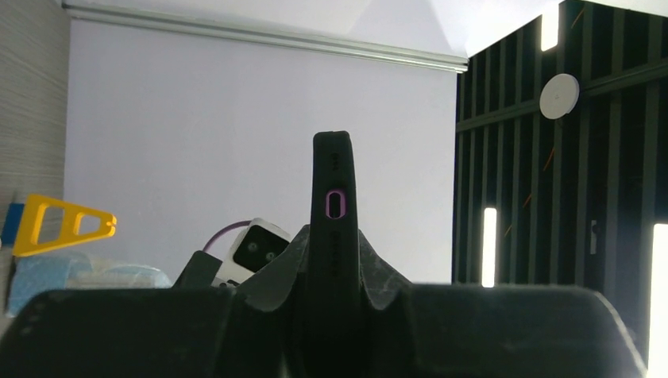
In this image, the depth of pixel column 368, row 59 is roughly 35 inches.
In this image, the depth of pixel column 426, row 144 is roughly 37 inches.
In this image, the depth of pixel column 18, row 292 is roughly 21 inches.
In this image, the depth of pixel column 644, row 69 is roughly 62 inches.
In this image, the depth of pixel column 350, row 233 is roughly 3 inches.
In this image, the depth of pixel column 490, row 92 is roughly 99 inches.
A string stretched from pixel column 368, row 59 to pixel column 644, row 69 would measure 60 inches.
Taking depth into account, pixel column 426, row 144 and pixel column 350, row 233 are 36 inches apart.
